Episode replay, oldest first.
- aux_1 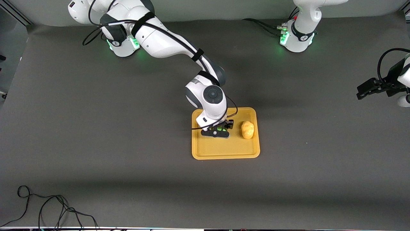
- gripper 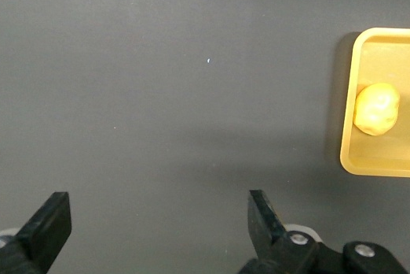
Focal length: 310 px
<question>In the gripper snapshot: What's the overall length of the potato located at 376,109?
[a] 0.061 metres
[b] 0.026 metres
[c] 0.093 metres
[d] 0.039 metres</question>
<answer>c</answer>
